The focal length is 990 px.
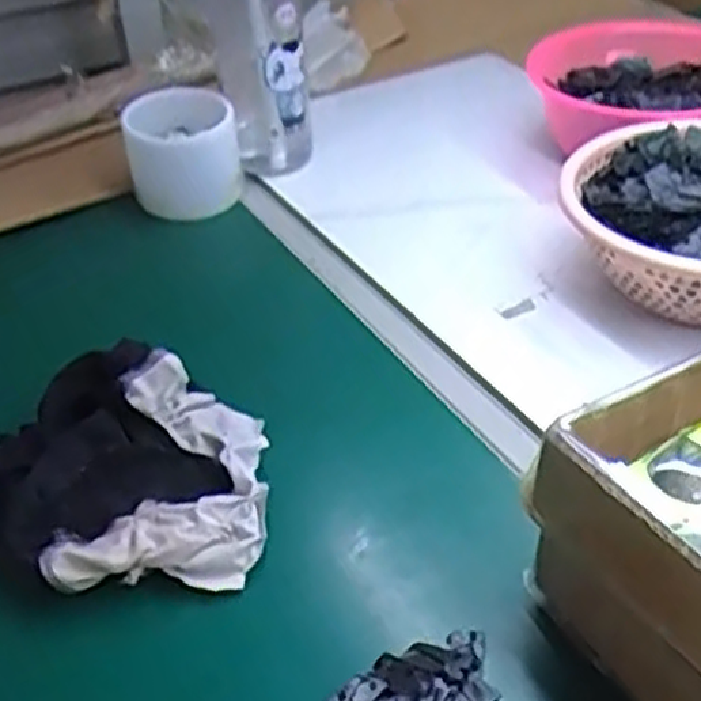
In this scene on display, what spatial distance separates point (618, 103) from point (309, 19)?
0.302 metres

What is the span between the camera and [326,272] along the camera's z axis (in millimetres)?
733

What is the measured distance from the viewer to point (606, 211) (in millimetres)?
638

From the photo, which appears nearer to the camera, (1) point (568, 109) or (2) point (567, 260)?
(2) point (567, 260)

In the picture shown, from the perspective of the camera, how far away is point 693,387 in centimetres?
45.0

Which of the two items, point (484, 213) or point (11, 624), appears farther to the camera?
point (484, 213)

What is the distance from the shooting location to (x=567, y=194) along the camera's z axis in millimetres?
620

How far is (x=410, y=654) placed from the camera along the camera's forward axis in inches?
18.01

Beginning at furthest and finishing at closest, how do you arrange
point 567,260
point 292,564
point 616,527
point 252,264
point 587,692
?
point 252,264
point 567,260
point 292,564
point 587,692
point 616,527

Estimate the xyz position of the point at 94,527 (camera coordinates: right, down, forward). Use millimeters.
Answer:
(-132, 92, 513)

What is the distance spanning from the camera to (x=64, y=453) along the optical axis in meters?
0.558

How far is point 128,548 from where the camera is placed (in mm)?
492

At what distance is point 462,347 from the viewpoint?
730 millimetres

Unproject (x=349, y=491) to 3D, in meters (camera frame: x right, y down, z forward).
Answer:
(0.000, 0.078, 0.545)

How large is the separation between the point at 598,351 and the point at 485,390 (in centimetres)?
8.4

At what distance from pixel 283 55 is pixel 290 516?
37.4cm

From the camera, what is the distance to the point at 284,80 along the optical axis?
2.466ft

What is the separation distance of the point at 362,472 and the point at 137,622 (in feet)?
0.487

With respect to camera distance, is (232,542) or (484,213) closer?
(232,542)

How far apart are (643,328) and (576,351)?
0.048 m

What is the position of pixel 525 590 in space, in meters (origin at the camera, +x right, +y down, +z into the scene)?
(0.088, 0.121, 0.487)

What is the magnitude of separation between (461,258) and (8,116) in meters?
0.419

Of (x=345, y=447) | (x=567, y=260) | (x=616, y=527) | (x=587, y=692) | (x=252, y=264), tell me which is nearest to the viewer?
(x=616, y=527)
